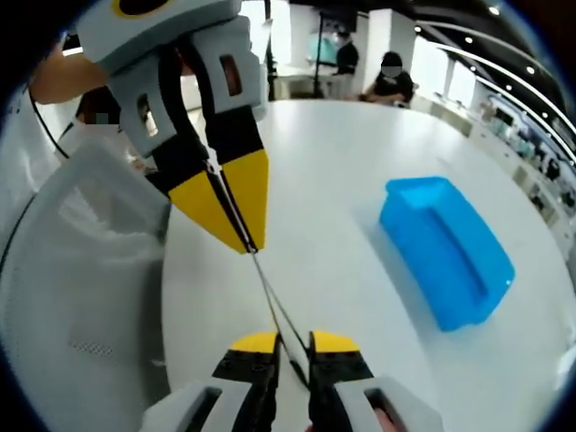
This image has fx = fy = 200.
How far apart, point to point, are point [399, 352] and point [421, 255]?
[a] 9.3 cm
[b] 16.6 cm
=> a
what's the gap in depth from point [428, 306] to point [349, 223]
[a] 7.5 cm
[b] 4.5 cm
[c] 12.4 cm
[d] 20.6 cm
=> a
Find the distance between point [421, 255] and the camera.
[a] 15.3 cm
[b] 141.6 cm
[c] 32.1 cm
[d] 67.4 cm
=> a
depth from camera for point [301, 338]
[a] 23.9 cm
[b] 13.2 cm
[c] 43.4 cm
[d] 7.3 cm
=> b
What is the depth value of point [426, 124]?
[a] 108.3 cm
[b] 57.9 cm
[c] 16.6 cm
[d] 31.0 cm
=> b
